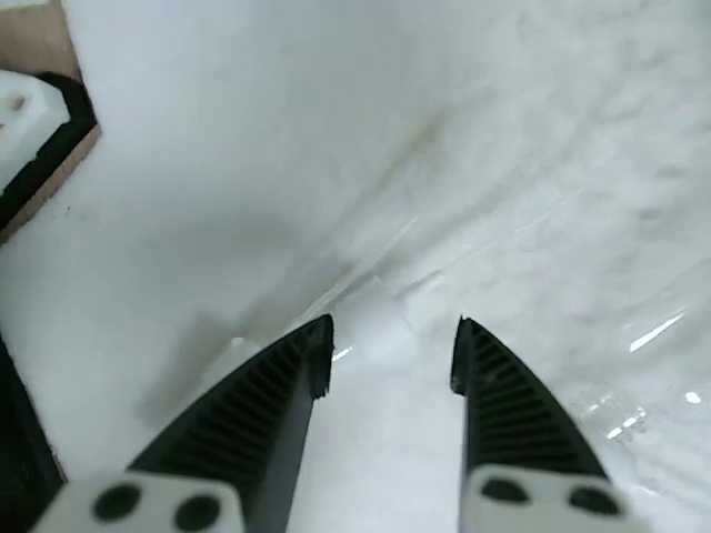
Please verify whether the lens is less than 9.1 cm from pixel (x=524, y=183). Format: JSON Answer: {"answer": false}
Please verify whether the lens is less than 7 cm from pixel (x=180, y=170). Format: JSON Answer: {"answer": false}
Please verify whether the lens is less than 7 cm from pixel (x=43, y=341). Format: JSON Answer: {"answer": false}
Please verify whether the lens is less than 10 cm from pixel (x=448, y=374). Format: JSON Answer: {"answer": false}
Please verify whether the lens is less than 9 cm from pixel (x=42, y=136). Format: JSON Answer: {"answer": false}
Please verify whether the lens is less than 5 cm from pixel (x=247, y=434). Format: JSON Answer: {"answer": false}
